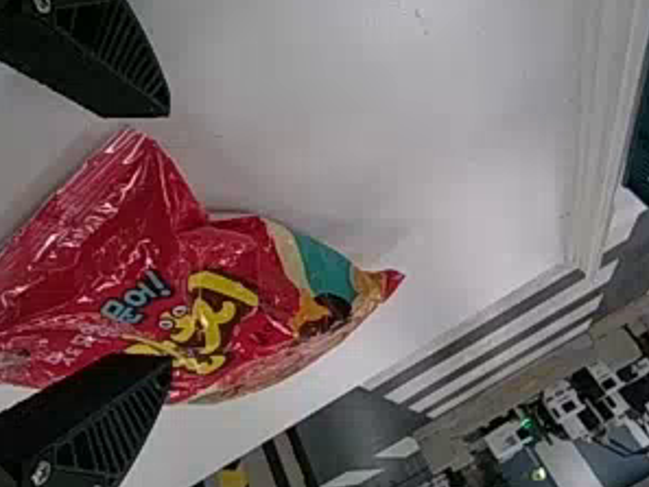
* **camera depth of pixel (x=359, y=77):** 23.8cm
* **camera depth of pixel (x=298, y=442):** 270.5cm
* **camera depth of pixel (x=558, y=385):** 817.5cm
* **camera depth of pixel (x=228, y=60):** 20.2cm
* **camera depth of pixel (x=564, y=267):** 330.1cm
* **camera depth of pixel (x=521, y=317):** 386.2cm
